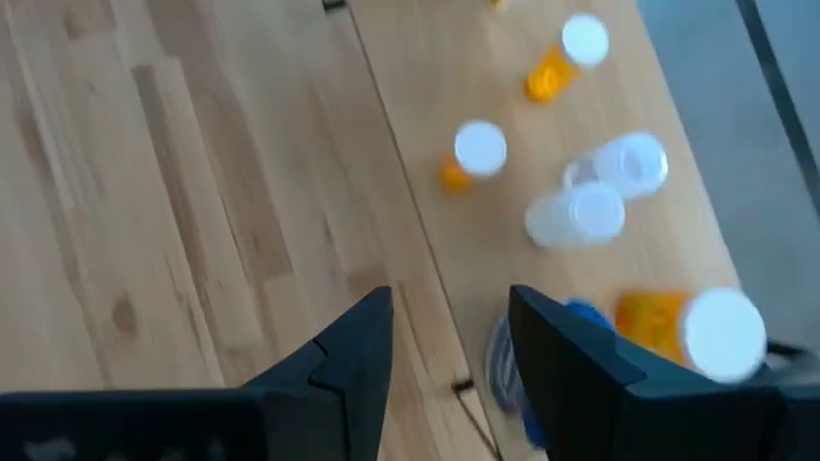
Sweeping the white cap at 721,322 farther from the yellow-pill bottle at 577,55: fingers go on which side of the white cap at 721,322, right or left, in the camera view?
left
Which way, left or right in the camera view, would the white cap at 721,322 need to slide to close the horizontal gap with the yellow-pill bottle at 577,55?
left
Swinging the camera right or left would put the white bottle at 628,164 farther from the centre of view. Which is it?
left
